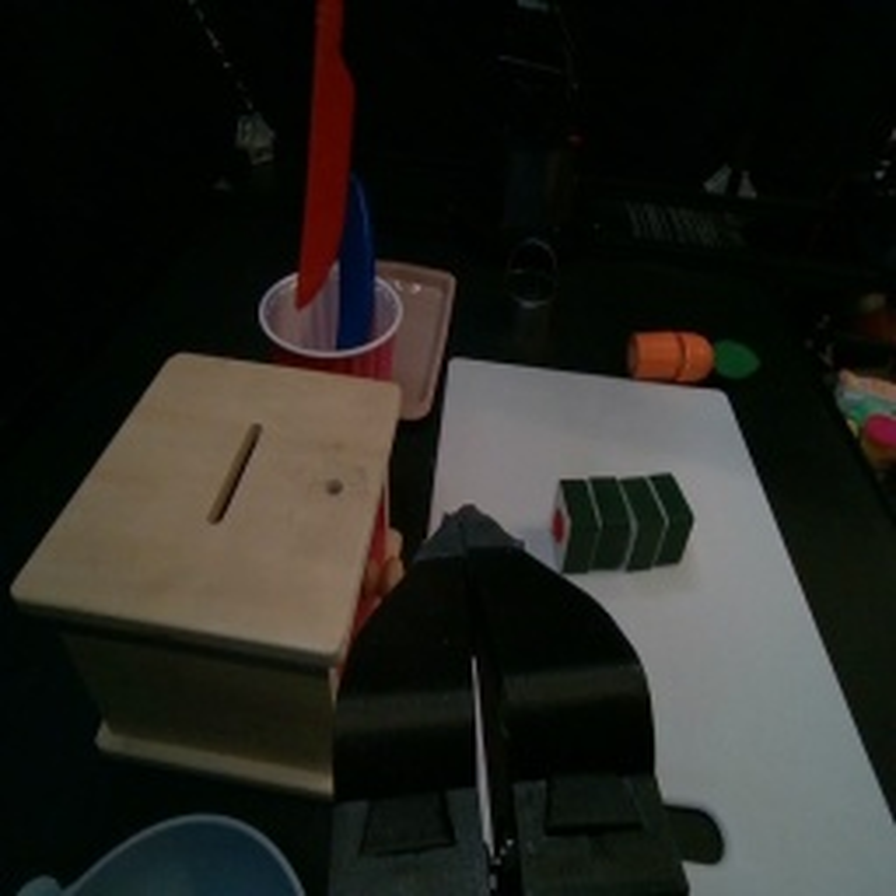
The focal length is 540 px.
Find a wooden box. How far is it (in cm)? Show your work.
Location: (211, 530)
Endpoints: (46, 532), (360, 590)
Size in the image = sqrt((360 - 46)^2 + (590 - 532)^2) = 319 px
Actual size ≈ 15.5 cm
Depth = focal length * actual size / size in the image = 540 * 15.5 / 319 = 26.2 cm
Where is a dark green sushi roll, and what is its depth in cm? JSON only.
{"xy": [624, 523], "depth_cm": 36.8}
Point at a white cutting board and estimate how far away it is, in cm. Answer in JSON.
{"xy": [719, 649], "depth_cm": 36.7}
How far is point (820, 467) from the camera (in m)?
0.49
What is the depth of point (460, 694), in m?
0.07
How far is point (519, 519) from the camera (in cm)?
42.8
